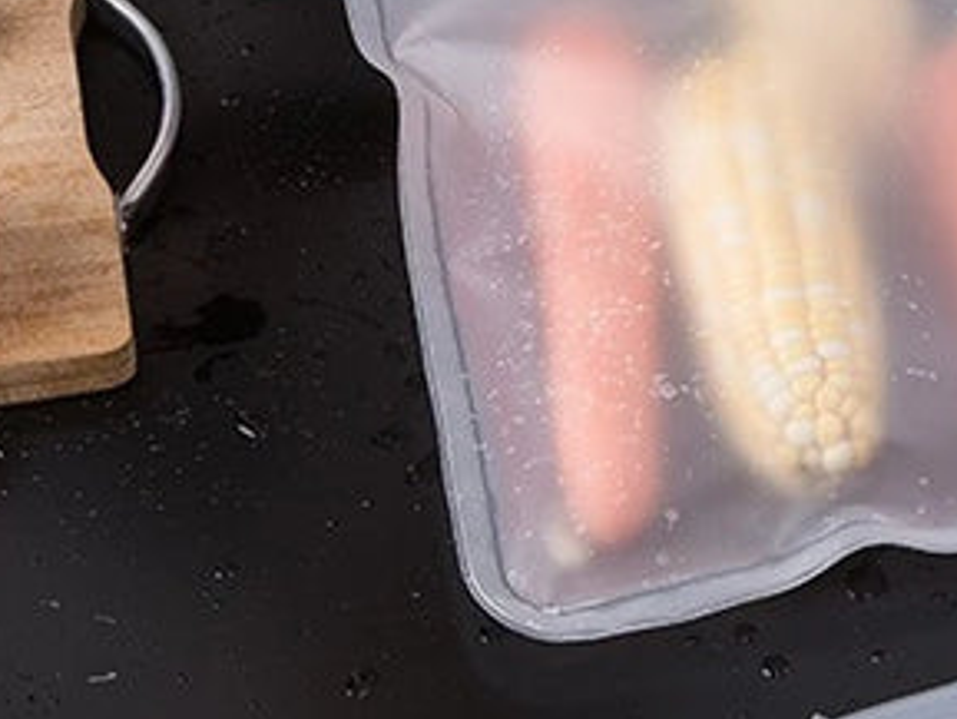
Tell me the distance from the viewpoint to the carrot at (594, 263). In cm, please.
About 114.7 cm
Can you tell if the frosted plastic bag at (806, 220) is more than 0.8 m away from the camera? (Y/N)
Y
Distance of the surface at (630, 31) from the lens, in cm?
About 119.1 cm
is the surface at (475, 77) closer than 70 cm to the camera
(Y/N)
N
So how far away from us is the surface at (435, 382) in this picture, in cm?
About 113.3 cm
